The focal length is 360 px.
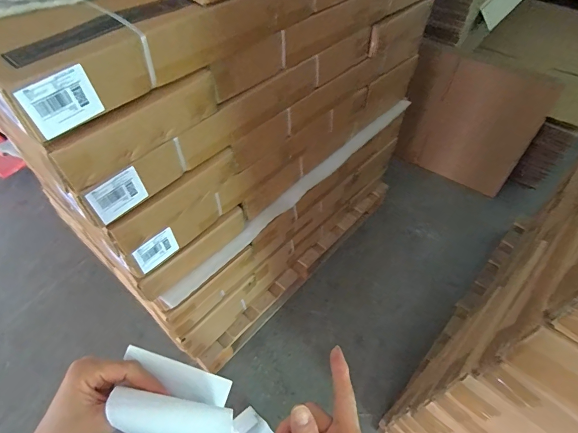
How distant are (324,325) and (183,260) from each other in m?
0.823

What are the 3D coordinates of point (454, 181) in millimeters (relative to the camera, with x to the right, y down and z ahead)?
(946, -198, 2043)

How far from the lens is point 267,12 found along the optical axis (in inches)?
29.61

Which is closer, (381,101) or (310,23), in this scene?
(310,23)

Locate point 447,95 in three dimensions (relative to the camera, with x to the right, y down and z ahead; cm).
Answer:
(80.7, -61.5, 181.5)

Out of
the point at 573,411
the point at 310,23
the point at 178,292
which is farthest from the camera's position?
the point at 178,292

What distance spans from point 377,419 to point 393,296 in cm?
51.0

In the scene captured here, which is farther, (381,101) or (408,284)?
(408,284)

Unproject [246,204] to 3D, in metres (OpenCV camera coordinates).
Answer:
(-0.122, -0.035, 1.023)

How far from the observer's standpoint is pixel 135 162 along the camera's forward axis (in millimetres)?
676

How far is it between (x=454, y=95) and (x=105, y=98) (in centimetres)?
171.7

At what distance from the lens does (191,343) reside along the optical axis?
1.205 meters

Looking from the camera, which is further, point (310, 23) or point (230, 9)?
point (310, 23)

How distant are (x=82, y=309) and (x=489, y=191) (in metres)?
2.105

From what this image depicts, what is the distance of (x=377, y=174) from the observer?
1.767 m

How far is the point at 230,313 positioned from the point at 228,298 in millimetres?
106

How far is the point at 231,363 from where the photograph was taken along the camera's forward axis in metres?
1.426

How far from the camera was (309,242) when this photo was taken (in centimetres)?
155.2

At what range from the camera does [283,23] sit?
802 millimetres

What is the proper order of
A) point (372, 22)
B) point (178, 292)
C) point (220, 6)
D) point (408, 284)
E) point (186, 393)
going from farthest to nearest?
point (408, 284) > point (372, 22) > point (178, 292) > point (220, 6) > point (186, 393)

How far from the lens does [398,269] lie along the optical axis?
168.1cm

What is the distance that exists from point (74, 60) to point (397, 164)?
1786 mm

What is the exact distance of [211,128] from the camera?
785 mm
